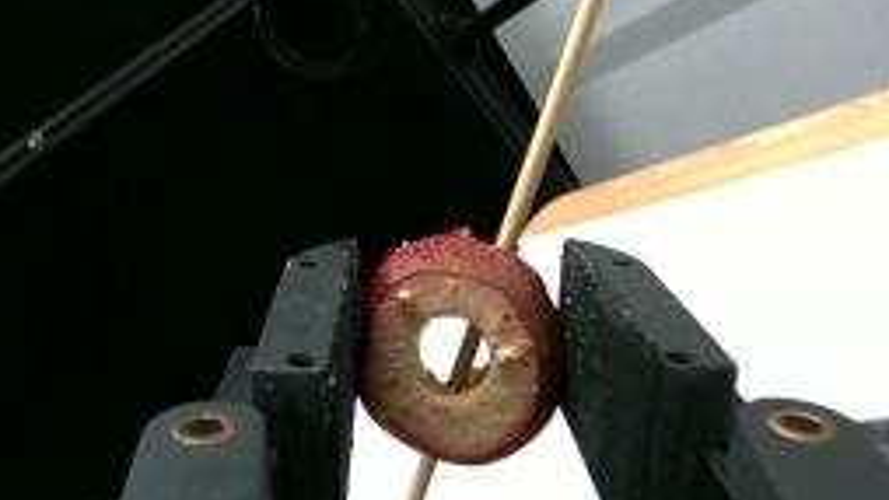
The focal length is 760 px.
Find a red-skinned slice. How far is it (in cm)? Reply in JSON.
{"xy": [446, 274], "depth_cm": 10.1}
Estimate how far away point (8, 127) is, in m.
1.192
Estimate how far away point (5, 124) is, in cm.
118.8
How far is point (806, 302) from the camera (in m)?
0.305
